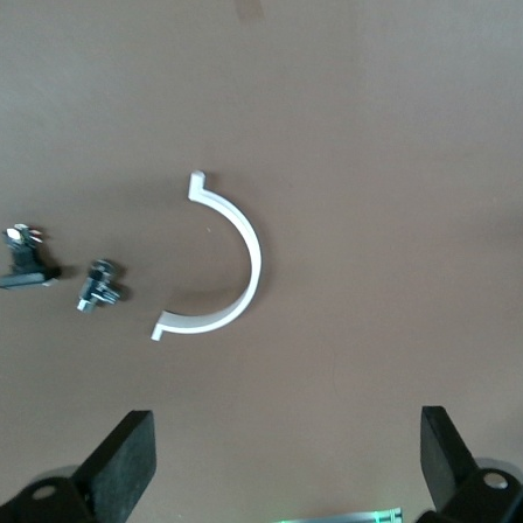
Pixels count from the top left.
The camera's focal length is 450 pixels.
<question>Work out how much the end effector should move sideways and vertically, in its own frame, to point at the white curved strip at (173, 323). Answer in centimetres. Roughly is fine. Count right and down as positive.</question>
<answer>(-15, 5)</answer>
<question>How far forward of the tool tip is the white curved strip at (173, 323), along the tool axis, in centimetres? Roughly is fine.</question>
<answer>34</answer>
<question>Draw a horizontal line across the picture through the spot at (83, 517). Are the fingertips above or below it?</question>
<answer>above</answer>
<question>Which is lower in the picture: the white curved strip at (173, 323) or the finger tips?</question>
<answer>the finger tips</answer>
